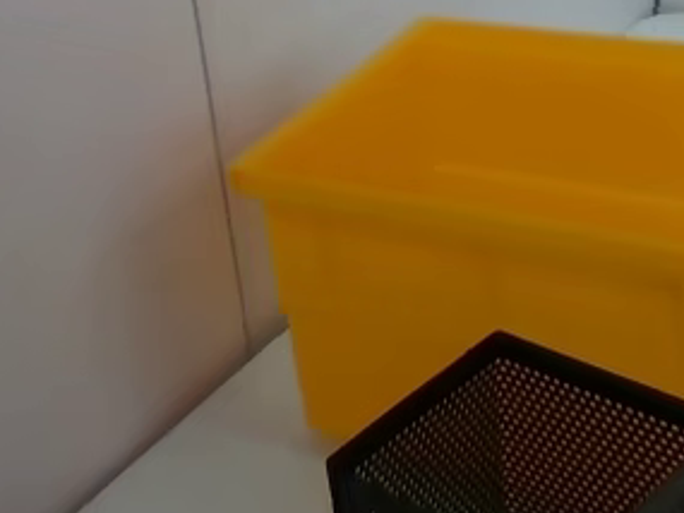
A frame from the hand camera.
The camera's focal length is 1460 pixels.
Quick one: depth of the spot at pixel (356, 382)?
Approx. 51.4 centimetres.
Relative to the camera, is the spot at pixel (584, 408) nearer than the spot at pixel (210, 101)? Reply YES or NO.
YES.
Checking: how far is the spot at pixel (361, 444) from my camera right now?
Approx. 36.5 centimetres.
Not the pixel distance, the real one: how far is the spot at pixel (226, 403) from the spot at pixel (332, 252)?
Approx. 11.6 centimetres.
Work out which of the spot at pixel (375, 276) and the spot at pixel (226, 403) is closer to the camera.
The spot at pixel (375, 276).
